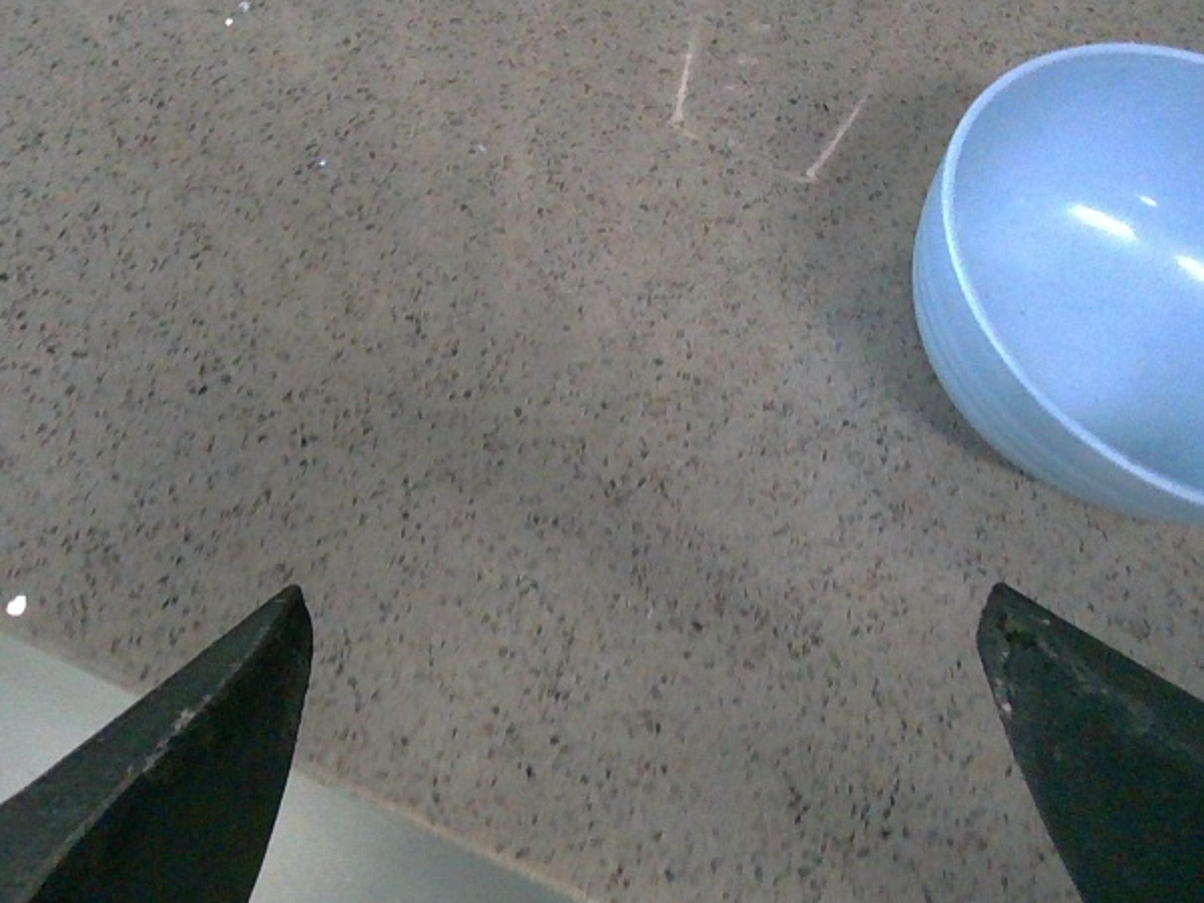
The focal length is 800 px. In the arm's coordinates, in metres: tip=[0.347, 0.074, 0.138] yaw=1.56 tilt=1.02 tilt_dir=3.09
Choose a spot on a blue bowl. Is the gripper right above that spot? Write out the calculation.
Blue bowl: at (1058, 247)
Going straight down, the gripper lands at: (553, 741)
Offset right in the image ≈ 0.158 m
Offset up in the image ≈ 0.152 m
Image right, in the arm's axes = (cos(yaw), sin(yaw)) = (cos(1.56), sin(1.56)) = (0.011, 1.000)
Image up, in the arm's axes = (-sin(yaw), cos(yaw)) = (-1.000, 0.011)
Move = offset right · image right + offset up · image up = 0.158 · (0.011, 1.000) + 0.152 · (-1.000, 0.011) = (-0.150, 0.160) m
Goal = tip + move = (0.347, 0.074) + (-0.150, 0.160) = (0.197, 0.234) m
Length of the move = √((-0.150)² + 0.160²) = 0.219 m
Lined up (within 0.02 m)? 0.219 ≥ 0.02, so no
